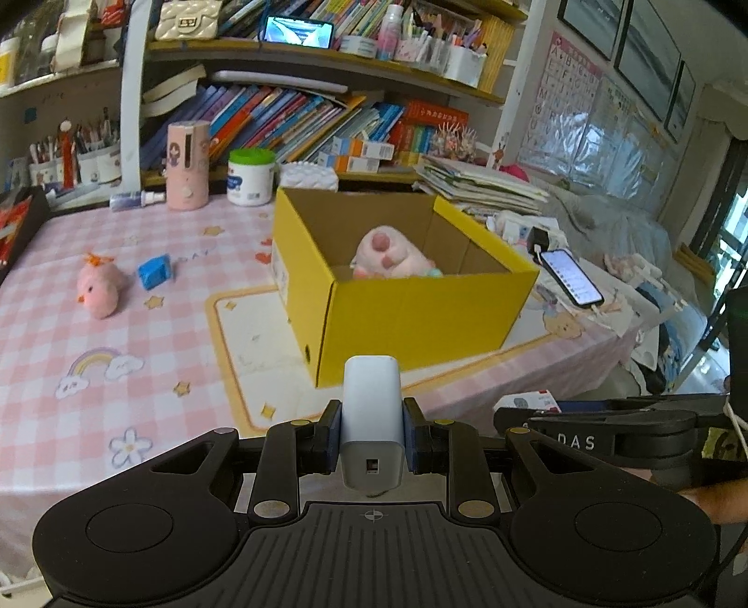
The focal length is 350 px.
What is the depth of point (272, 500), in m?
0.06
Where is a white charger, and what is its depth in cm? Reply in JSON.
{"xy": [372, 436], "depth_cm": 12.2}
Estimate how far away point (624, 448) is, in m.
0.12
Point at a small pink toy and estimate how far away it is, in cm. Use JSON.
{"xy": [99, 279], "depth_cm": 30.0}
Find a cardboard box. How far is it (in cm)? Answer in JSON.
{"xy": [424, 322], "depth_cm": 31.6}
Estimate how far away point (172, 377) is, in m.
0.29
